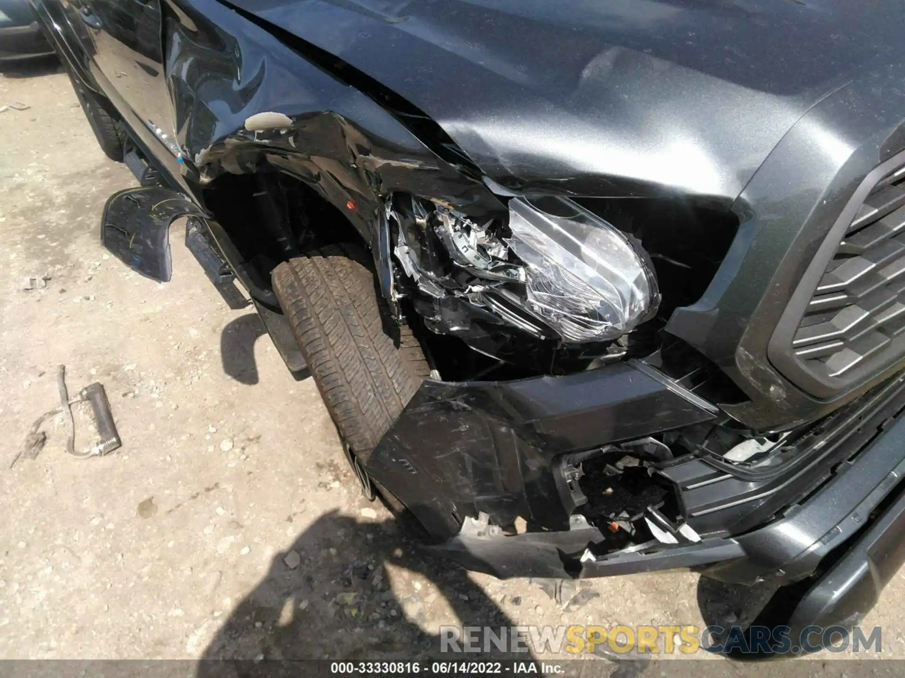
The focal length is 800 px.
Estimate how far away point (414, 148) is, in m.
1.564
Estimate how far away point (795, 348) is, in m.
1.497
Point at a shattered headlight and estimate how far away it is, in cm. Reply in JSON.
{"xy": [526, 270], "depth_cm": 156.7}
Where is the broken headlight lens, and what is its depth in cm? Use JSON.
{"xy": [580, 270], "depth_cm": 151.5}
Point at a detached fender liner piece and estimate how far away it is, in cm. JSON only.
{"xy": [144, 228], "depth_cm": 201.7}
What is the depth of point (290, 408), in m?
2.798
